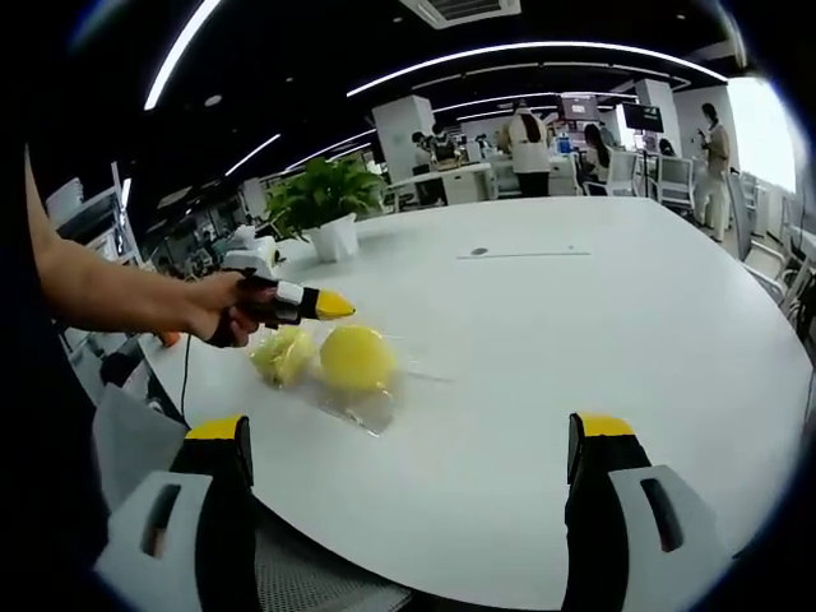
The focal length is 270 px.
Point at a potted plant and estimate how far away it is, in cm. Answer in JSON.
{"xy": [319, 203], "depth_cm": 67.9}
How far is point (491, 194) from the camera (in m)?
3.072
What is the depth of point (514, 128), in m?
2.055
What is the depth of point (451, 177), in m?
2.983
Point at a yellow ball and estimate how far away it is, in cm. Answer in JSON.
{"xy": [358, 362], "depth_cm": 29.9}
